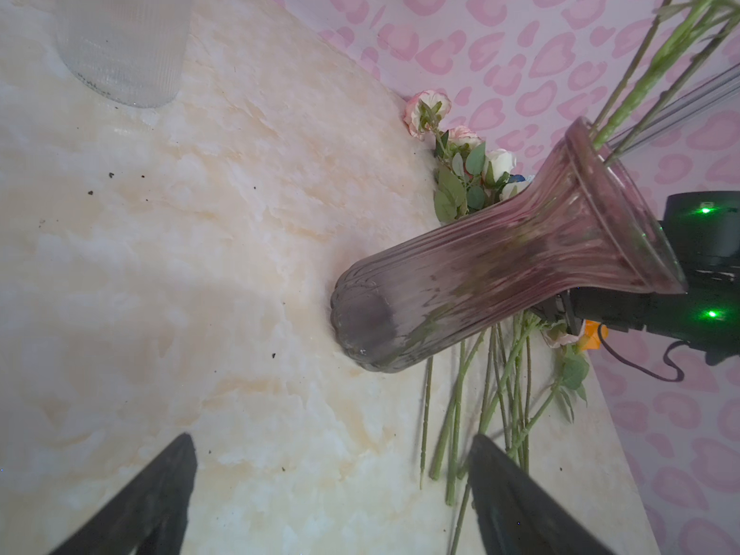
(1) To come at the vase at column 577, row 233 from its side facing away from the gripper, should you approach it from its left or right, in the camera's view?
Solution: right
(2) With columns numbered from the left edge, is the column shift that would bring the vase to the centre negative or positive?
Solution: negative
